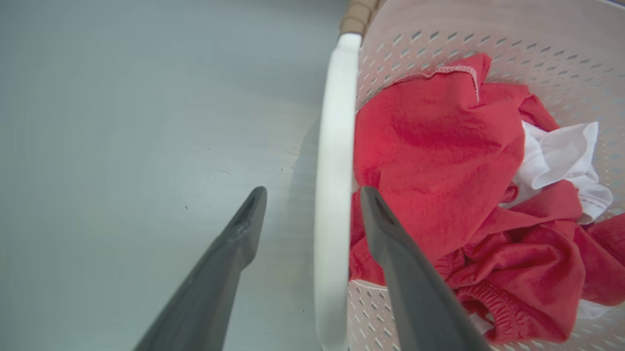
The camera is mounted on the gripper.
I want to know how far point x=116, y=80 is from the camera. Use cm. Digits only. 21.0
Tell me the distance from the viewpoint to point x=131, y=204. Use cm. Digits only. 21.2
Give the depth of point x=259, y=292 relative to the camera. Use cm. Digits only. 22.6
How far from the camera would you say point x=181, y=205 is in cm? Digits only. 21.9
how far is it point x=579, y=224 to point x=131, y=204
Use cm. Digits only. 35.7
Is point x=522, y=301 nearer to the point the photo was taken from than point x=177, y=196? Yes.
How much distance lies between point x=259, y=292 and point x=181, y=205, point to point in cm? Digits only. 10.9
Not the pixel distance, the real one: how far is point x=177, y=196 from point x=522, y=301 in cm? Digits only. 27.6
